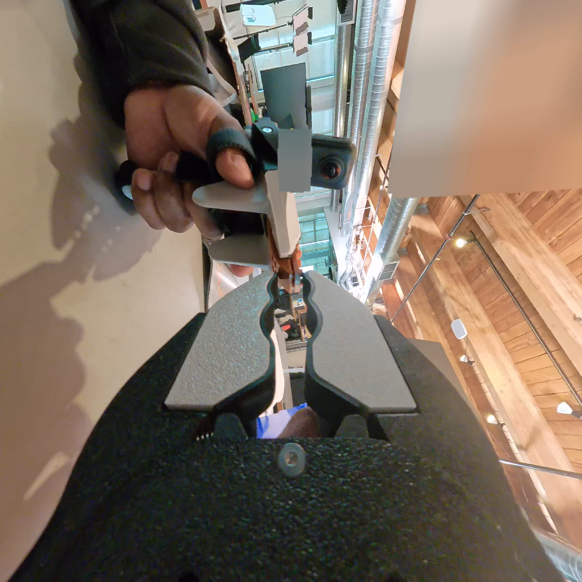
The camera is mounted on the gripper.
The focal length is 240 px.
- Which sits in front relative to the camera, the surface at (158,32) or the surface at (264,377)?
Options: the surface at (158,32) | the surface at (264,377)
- the surface at (264,377)
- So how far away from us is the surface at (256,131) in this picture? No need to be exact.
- 6 inches
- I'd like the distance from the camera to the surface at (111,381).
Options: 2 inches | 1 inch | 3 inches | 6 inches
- 6 inches
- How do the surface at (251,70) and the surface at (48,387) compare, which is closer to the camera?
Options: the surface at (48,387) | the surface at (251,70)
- the surface at (48,387)
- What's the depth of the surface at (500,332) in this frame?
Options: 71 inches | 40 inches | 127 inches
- 127 inches
